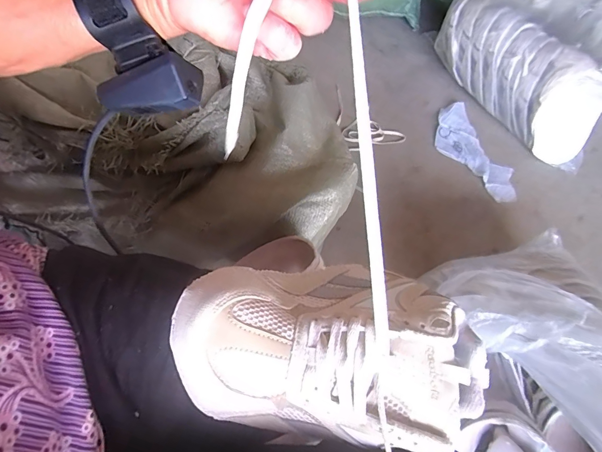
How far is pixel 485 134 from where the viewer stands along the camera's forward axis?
3.056 feet

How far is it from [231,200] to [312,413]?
1.260 ft

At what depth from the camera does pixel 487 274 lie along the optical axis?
55.3 centimetres

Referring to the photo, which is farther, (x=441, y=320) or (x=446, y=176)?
(x=446, y=176)

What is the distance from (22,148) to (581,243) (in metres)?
1.080

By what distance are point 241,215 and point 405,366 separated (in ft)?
1.214

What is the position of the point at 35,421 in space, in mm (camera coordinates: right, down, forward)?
(-146, 108, 198)

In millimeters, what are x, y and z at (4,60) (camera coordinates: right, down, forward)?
(-199, -111, 241)

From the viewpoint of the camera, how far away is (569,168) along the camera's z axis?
838mm

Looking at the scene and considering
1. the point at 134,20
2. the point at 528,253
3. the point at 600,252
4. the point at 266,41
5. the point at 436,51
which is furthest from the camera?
the point at 436,51

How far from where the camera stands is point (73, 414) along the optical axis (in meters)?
0.217

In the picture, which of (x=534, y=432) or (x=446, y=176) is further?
(x=446, y=176)

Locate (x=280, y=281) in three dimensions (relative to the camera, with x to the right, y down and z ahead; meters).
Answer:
(-0.016, 0.044, 0.283)

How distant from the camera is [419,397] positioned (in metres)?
0.235

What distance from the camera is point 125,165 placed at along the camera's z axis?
0.598m

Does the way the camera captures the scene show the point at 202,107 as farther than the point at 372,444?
Yes

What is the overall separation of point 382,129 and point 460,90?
0.852ft

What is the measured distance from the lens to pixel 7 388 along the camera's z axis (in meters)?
0.190

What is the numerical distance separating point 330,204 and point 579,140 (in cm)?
64.5

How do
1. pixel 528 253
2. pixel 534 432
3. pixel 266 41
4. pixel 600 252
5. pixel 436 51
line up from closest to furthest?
pixel 266 41, pixel 534 432, pixel 528 253, pixel 600 252, pixel 436 51

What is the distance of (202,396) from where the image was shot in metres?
0.232

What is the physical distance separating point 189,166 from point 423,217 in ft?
1.728

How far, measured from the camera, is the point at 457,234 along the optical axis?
785 millimetres
